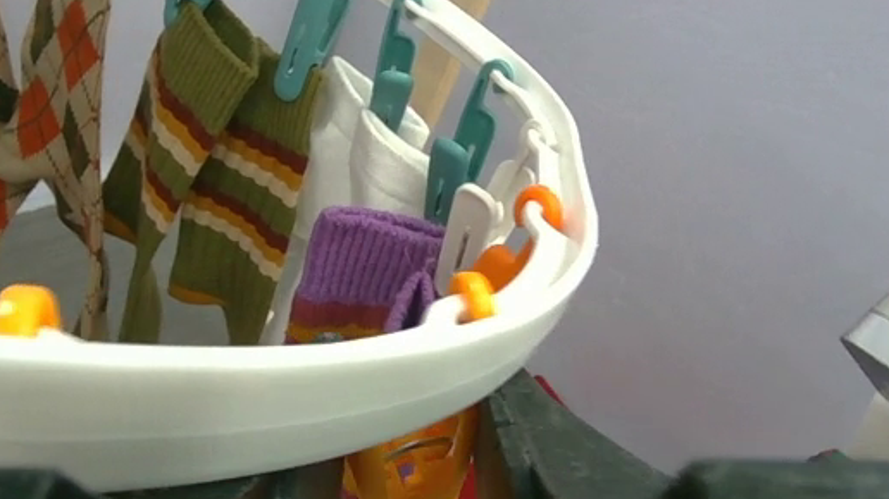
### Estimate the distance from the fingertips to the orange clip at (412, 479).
roughly 0.027 metres

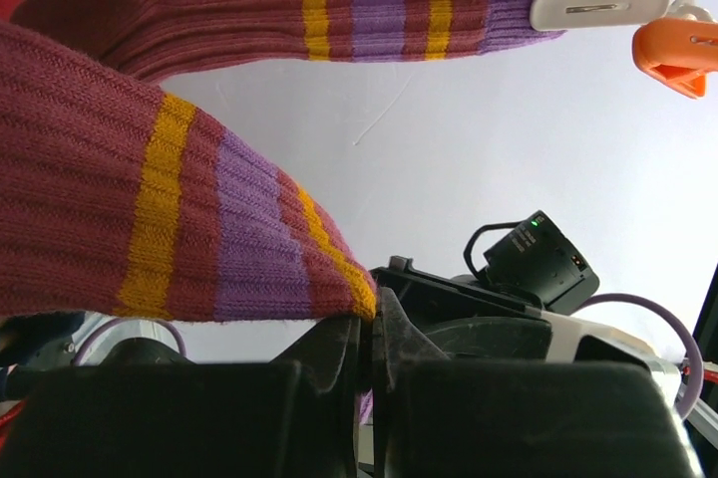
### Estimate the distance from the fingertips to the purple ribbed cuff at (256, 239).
roughly 0.044 metres

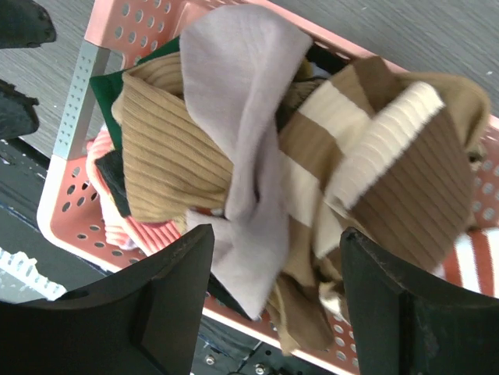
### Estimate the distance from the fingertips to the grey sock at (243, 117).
roughly 0.055 metres

